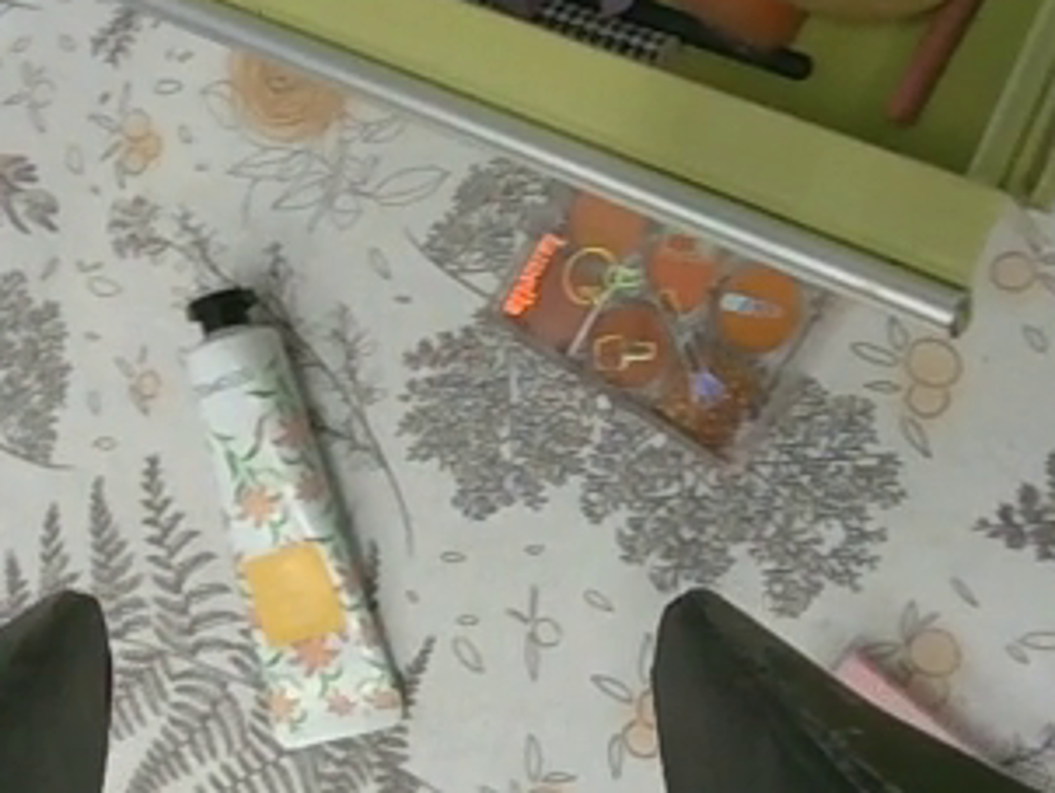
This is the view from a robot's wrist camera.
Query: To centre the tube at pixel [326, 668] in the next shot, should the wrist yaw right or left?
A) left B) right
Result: A)
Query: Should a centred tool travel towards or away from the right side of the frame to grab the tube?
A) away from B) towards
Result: A)
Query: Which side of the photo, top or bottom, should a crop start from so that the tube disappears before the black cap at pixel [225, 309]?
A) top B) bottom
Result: B)
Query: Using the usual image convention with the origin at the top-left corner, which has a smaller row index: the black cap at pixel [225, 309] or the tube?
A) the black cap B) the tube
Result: A)
